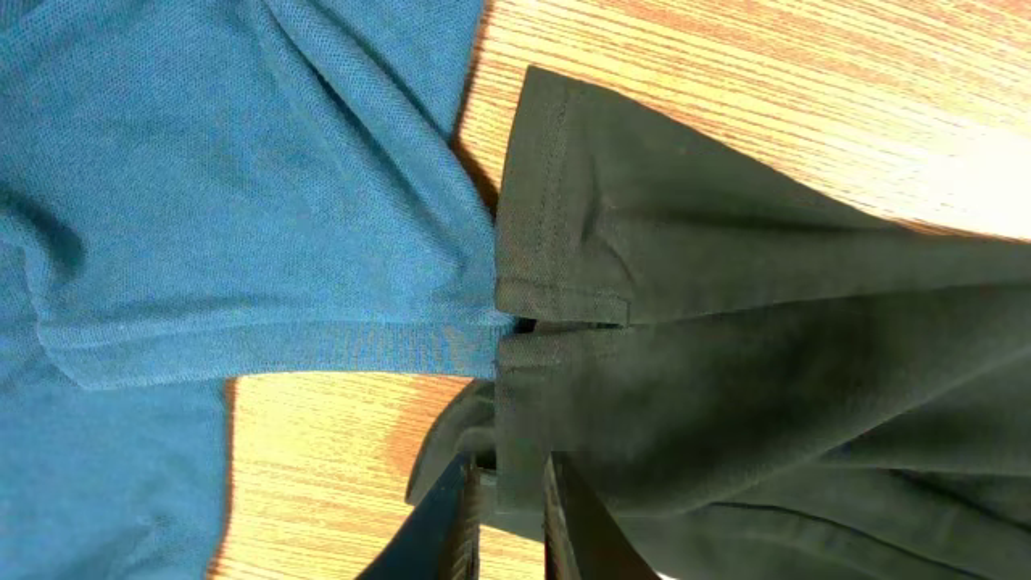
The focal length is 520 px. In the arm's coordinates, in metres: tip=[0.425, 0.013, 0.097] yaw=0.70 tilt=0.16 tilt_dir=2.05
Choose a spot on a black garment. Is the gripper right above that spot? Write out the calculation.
Black garment: at (770, 363)
Where the gripper would land: (504, 321)
Gap right in the picture ≈ 0.099 m
Gap up in the picture ≈ -0.021 m
Picture right, in the arm's axes = (cos(yaw), sin(yaw)) = (cos(0.70), sin(0.70)) = (0.765, 0.644)
Picture up, in the arm's axes = (-sin(yaw), cos(yaw)) = (-0.644, 0.765)
Move = gap right × picture right + gap up × picture up = 0.099 × (0.765, 0.644) + (-0.021) × (-0.644, 0.765) = (0.089, 0.048) m
Target = tip + move = (0.425, 0.013) + (0.089, 0.048) = (0.514, 0.061) m
Distance to move = √(0.089² + 0.048²) = 0.101 m
Lined up (within 0.02 m)? 0.101 ≥ 0.02, so no
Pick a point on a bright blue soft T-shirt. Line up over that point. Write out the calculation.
Bright blue soft T-shirt: at (245, 223)
Where the gripper would land: (504, 321)
Gap right in the picture ≈ -0.087 m
Gap up in the picture ≈ 0.030 m
Picture right, in the arm's axes = (cos(yaw), sin(yaw)) = (cos(0.70), sin(0.70)) = (0.765, 0.644)
Picture up, in the arm's axes = (-sin(yaw), cos(yaw)) = (-0.644, 0.765)
Move = gap right × picture right + gap up × picture up = -0.087 × (0.765, 0.644) + 0.030 × (-0.644, 0.765) = (-0.086, -0.033) m
Target = tip + move = (0.425, 0.013) + (-0.086, -0.033) = (0.339, -0.020) m
Distance to move = √((-0.086)² + (-0.033)²) = 0.092 m
Lined up to begin with (within 0.02 m)? 0.092 ≥ 0.02, so no
